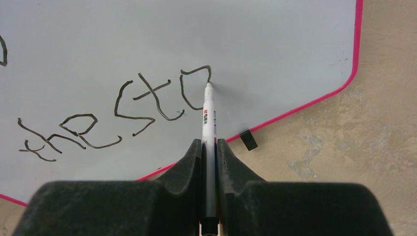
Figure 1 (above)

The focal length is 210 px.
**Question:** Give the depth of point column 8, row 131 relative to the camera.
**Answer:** Roughly 18.6 centimeters from the viewpoint.

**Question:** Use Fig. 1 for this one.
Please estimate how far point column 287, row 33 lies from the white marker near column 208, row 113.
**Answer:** Estimated: 9.9 centimeters.

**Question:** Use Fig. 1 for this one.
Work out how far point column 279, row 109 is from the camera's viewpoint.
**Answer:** It's roughly 25.1 centimeters from the lens.

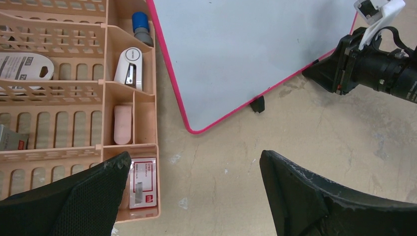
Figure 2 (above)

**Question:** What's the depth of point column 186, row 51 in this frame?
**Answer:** I'd say 24.0 centimeters.

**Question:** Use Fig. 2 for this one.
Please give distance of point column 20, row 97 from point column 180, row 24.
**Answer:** Roughly 23.8 centimeters.

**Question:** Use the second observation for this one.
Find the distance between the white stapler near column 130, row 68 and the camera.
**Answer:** Roughly 31.3 centimeters from the viewpoint.

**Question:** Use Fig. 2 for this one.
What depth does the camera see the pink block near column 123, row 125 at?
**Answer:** Around 29.1 centimeters.

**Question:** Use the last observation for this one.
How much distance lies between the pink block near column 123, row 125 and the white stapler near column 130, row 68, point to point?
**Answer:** Just about 8.6 centimeters.

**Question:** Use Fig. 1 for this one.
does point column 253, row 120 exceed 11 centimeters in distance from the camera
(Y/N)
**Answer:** Y

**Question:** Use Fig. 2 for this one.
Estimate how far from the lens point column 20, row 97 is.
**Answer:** Around 28.2 centimeters.

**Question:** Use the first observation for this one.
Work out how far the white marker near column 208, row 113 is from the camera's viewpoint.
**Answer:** Estimated at 16.8 centimeters.

